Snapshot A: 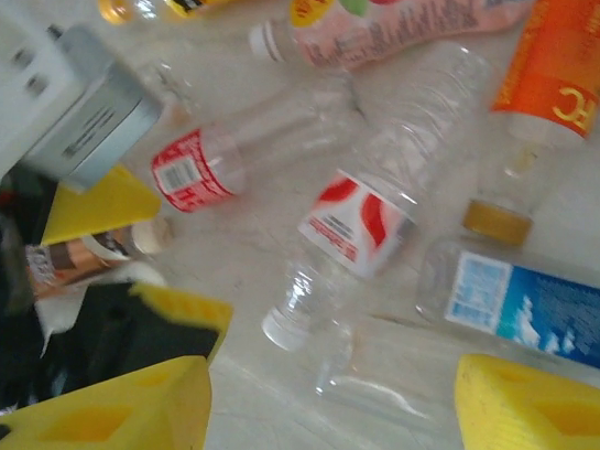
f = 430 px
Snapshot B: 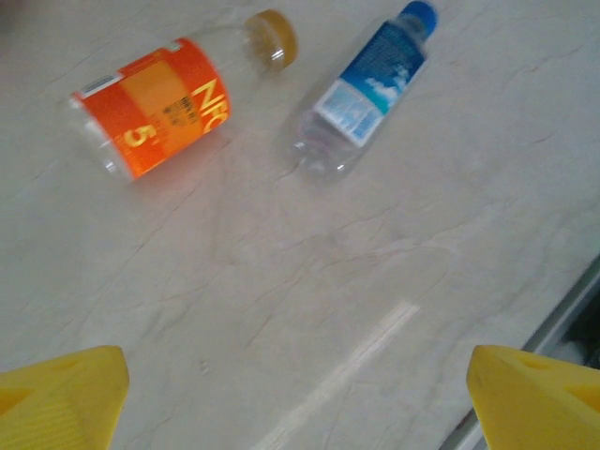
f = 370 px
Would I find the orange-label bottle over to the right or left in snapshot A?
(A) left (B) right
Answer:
B
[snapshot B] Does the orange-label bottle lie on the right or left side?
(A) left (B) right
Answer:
A
